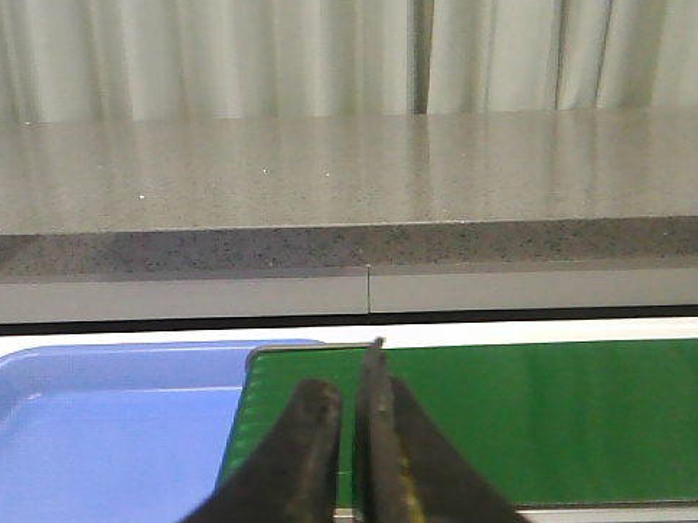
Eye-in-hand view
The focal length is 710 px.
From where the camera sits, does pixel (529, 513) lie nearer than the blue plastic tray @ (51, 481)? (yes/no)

Yes

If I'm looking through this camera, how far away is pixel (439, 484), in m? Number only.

0.081

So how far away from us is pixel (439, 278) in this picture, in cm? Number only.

62.6

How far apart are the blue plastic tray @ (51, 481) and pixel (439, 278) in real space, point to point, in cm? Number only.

34.5

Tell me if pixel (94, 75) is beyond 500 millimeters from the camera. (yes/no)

Yes

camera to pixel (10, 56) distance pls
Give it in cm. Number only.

110.6

